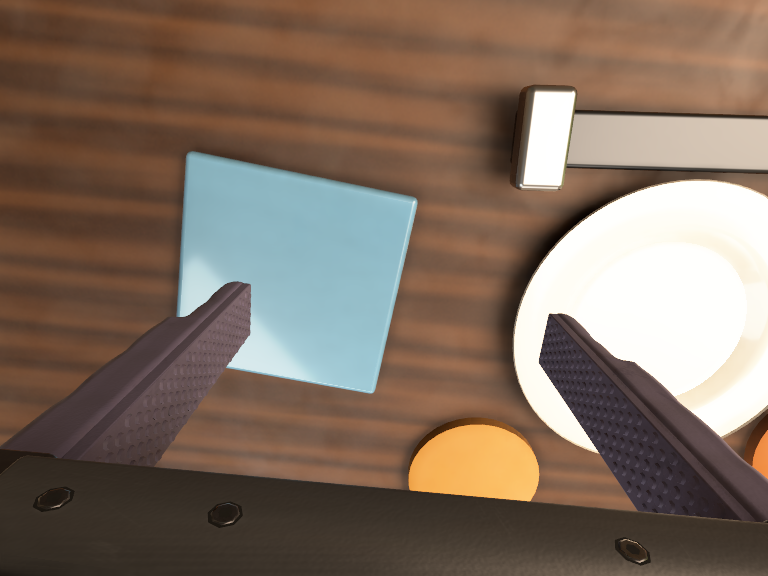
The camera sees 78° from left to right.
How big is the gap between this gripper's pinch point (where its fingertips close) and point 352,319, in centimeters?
8.4

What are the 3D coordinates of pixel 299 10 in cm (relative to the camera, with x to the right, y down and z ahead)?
(-4.3, -14.0, 23.9)

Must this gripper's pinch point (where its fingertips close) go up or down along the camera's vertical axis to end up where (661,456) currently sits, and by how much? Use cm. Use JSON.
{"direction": "down", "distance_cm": 2.6}

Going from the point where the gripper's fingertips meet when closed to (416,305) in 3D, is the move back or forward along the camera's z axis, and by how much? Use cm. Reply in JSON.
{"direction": "forward", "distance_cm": 8.4}

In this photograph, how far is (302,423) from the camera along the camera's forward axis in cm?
32.1

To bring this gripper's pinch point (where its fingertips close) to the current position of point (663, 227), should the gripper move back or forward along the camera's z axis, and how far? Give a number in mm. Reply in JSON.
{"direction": "forward", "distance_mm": 54}

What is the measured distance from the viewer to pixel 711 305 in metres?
0.29

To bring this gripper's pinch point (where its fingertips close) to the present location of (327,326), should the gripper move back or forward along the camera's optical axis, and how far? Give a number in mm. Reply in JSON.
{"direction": "forward", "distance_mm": 82}

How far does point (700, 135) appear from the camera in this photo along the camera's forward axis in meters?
0.25

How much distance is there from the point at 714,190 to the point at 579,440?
0.17 metres

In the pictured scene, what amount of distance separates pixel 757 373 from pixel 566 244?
152 mm

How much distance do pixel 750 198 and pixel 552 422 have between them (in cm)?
16.8

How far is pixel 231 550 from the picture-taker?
6.1 cm

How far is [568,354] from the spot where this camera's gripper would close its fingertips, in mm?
71

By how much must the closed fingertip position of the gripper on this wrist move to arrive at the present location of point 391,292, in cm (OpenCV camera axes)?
(-0.2, -1.3, 7.4)

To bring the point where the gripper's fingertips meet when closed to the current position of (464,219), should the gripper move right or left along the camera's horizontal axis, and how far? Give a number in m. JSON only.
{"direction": "right", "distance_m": 0.041}

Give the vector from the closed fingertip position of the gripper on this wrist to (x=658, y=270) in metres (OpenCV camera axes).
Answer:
(0.156, -0.026, 0.071)

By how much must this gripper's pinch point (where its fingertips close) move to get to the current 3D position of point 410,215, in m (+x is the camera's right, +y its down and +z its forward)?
(0.009, -0.056, 0.059)

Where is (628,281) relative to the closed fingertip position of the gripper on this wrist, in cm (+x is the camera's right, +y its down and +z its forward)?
(13.9, -1.9, 7.3)

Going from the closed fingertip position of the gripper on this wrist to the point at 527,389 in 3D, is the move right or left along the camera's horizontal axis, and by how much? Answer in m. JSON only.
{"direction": "right", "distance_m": 0.083}
